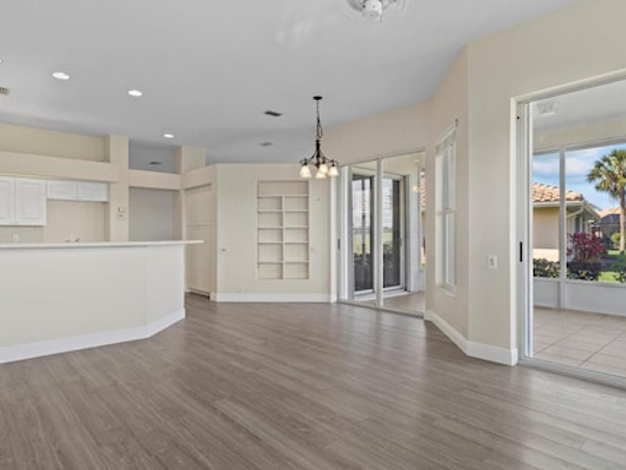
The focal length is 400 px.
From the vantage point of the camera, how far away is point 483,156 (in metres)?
3.99

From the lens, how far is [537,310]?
4.68 meters

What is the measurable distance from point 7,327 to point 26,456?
220 cm

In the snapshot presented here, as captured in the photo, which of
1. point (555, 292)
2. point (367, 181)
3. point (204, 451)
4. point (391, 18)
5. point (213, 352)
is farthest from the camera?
point (367, 181)

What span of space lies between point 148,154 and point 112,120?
8.67ft

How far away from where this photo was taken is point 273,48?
13.5 feet

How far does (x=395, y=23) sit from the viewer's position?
12.0 ft

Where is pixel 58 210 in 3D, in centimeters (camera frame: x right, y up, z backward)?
(-467, 45, -733)

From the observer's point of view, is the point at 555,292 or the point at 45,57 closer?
the point at 45,57

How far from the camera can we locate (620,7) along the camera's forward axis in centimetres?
313

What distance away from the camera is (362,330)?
5.19m

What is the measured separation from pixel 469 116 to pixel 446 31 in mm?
844

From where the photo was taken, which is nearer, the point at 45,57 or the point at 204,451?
the point at 204,451

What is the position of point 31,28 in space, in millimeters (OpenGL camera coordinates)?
(-2599, 1903, -3686)

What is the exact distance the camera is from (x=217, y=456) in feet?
7.27

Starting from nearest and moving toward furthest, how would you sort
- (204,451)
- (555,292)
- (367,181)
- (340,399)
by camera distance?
(204,451) → (340,399) → (555,292) → (367,181)

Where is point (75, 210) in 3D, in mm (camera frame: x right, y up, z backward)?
(-4475, 459, -7538)

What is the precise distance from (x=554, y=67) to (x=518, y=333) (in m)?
2.40

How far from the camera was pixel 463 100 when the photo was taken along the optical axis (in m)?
4.25

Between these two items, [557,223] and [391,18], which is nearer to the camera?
[391,18]

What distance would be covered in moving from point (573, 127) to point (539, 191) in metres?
0.92

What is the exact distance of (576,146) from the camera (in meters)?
4.36

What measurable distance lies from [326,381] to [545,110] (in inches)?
131
